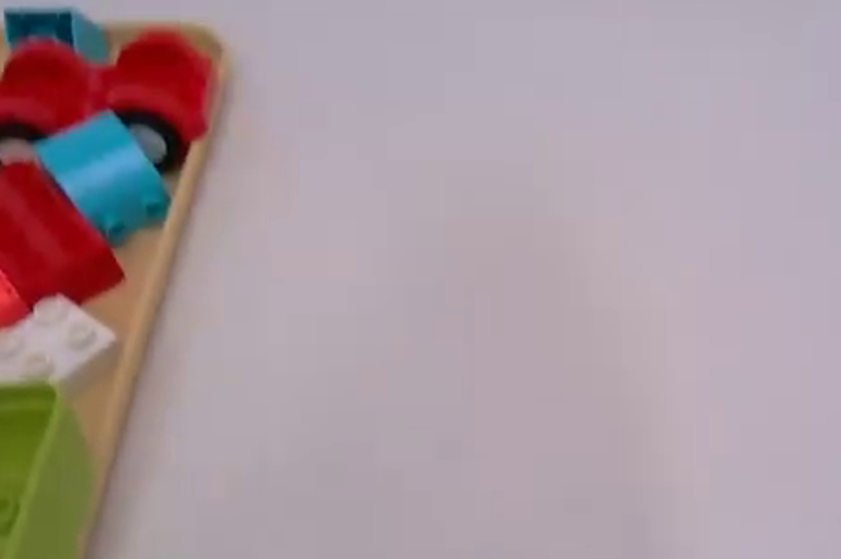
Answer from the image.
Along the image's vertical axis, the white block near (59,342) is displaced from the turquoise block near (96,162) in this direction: down.
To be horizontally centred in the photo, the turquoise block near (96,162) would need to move right.
